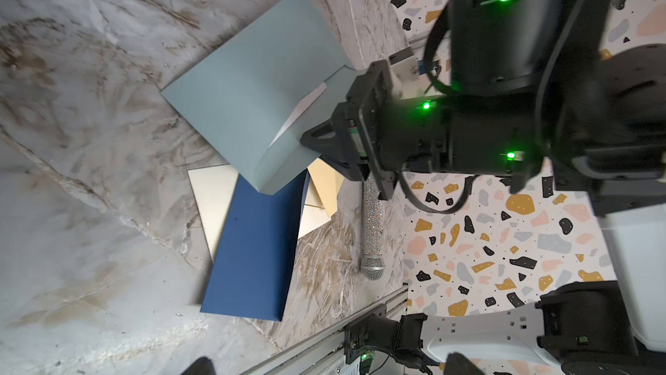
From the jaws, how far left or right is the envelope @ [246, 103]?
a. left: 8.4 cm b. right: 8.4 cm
a.
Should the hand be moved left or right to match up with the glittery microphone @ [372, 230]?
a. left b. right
b.
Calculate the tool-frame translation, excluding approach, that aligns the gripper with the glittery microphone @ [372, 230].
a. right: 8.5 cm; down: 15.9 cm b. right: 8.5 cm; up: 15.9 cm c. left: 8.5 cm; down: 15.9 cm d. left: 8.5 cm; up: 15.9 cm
a.
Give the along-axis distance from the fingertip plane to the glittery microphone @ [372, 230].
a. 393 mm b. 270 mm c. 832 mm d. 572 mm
a.
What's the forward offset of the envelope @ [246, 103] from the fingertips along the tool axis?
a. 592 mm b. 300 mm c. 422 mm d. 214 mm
d.
